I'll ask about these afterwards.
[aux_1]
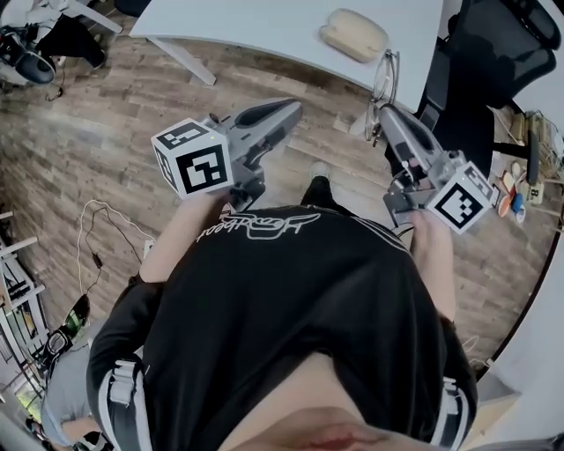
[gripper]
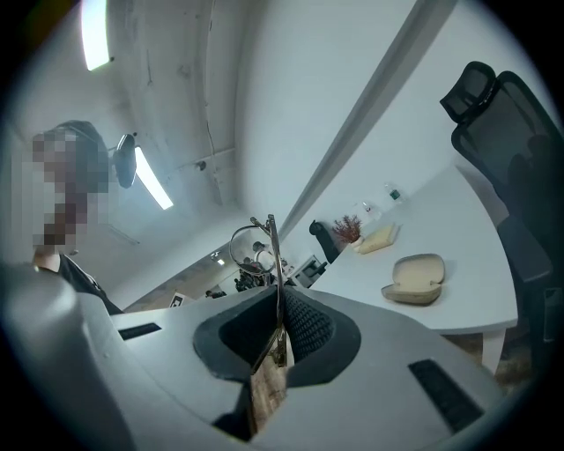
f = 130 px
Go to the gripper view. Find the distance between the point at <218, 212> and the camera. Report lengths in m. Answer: 3.15 m
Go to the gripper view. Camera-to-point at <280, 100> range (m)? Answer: 1.02 m
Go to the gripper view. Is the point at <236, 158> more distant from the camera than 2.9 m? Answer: no
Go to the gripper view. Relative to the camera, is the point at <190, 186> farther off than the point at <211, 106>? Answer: yes
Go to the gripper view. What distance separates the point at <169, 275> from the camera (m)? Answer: 2.28 m
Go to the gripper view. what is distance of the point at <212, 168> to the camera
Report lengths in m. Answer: 2.10 m
